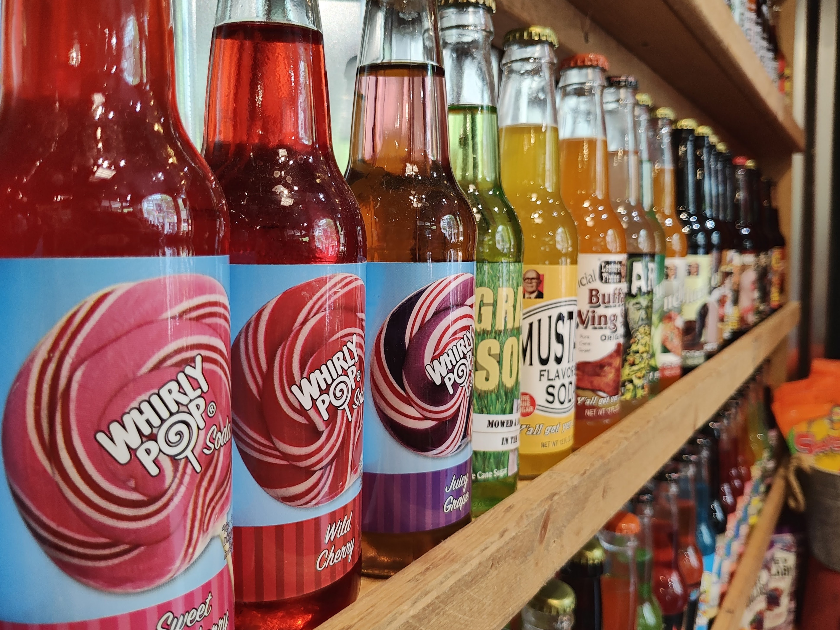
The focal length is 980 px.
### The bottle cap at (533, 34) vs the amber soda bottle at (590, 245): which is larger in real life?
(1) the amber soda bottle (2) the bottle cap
(1) the amber soda bottle

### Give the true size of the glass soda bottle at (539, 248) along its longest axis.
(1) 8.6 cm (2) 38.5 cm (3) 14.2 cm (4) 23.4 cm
(4) 23.4 cm

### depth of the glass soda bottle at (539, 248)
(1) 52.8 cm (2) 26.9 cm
(1) 52.8 cm

